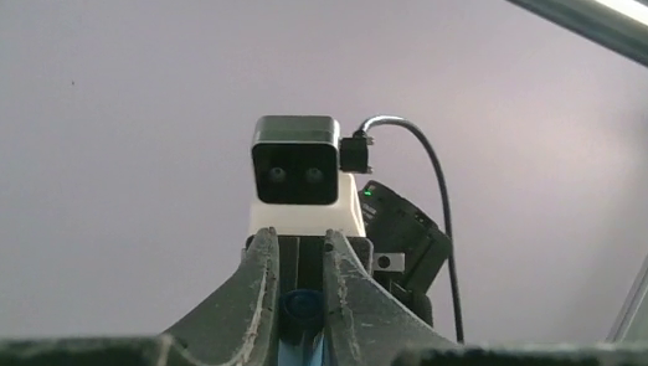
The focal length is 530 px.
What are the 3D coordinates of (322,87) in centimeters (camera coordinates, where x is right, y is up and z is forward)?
(-0.3, 13.3, 74.5)

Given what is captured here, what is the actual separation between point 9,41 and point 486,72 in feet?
2.223

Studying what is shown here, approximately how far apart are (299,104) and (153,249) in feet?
0.955

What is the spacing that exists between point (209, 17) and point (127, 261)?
14.30 inches

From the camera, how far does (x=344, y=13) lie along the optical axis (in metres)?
0.743

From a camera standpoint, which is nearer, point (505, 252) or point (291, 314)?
point (291, 314)

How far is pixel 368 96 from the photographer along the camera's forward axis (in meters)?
0.743

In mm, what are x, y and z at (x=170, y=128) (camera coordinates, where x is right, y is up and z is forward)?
(-217, 77, 748)

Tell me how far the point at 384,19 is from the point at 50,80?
0.482 m

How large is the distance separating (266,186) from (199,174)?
1.691 ft

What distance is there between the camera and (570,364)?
0.034 meters

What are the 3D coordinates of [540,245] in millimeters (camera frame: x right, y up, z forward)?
(298, -86, 743)

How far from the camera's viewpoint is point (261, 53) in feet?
2.444

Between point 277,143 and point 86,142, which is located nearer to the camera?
point 277,143

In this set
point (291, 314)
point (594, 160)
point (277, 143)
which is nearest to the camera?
point (291, 314)

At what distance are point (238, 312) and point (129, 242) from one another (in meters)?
0.712

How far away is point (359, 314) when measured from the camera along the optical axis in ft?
0.292

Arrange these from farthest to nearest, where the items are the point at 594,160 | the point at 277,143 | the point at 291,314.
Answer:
the point at 594,160 → the point at 277,143 → the point at 291,314

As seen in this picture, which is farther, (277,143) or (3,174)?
(3,174)

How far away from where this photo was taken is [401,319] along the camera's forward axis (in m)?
0.089

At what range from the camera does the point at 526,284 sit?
74.3 centimetres

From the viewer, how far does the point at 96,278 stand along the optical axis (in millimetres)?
749

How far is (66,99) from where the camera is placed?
749 mm
